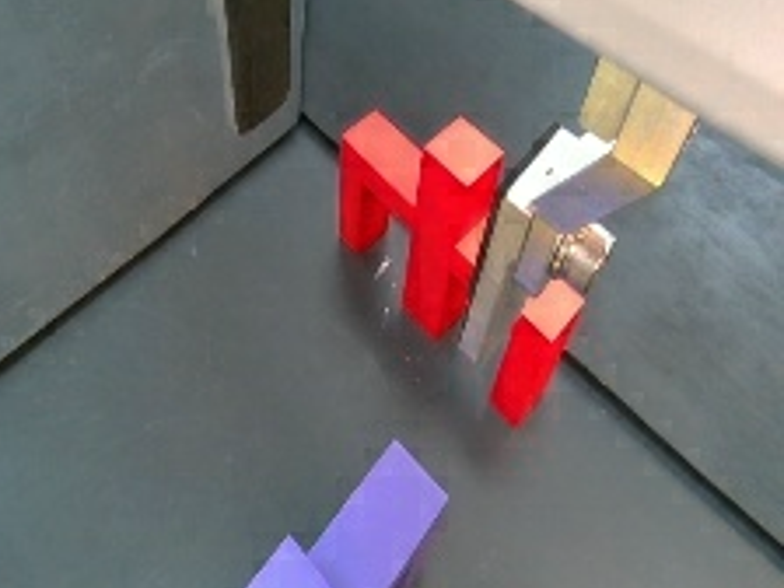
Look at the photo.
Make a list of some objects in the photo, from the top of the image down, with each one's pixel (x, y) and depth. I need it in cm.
- red block: [379, 166]; 32.5 cm
- red block: [460, 169]; 27.5 cm
- red block: [547, 323]; 27.2 cm

